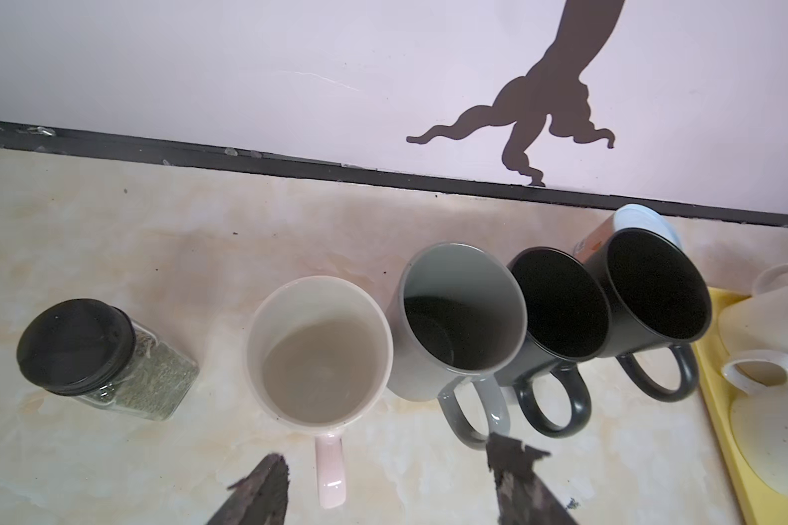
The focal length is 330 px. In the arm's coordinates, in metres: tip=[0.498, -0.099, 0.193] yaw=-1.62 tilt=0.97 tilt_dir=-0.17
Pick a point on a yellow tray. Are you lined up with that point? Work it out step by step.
Yellow tray: pixel (785, 523)
Where the gripper would land, going straight down: (343, 477)
Error right in the image ≈ 0.392 m
Error up in the image ≈ -0.038 m
Image right, in the arm's axes = (cos(yaw), sin(yaw)) = (cos(-1.62), sin(-1.62)) = (-0.049, -0.999)
Image up, in the arm's axes = (-sin(yaw), cos(yaw)) = (0.999, -0.049)
Move = error right × image right + error up × image up = 0.392 × (-0.049, -0.999) + (-0.038) × (0.999, -0.049) = (-0.057, -0.390) m
Goal = tip + move = (0.498, -0.099) + (-0.057, -0.390) = (0.441, -0.489) m
Distance to move = √((-0.057)² + (-0.390)²) = 0.394 m
Lined up (within 0.02 m)? 0.394 ≥ 0.02, so no
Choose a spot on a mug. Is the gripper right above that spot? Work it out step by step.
Mug: pixel (457, 307)
Where the gripper would land, going straight down: (343, 477)
Error right in the image ≈ 0.082 m
Error up in the image ≈ 0.112 m
Image right, in the arm's axes = (cos(yaw), sin(yaw)) = (cos(-1.62), sin(-1.62)) = (-0.049, -0.999)
Image up, in the arm's axes = (-sin(yaw), cos(yaw)) = (0.999, -0.049)
Move = error right × image right + error up × image up = 0.082 × (-0.049, -0.999) + 0.112 × (0.999, -0.049) = (0.108, -0.087) m
Goal = tip + move = (0.498, -0.099) + (0.108, -0.087) = (0.606, -0.186) m
Distance to move = √(0.108² + (-0.087)²) = 0.139 m
Lined up (within 0.02 m)? 0.139 ≥ 0.02, so no
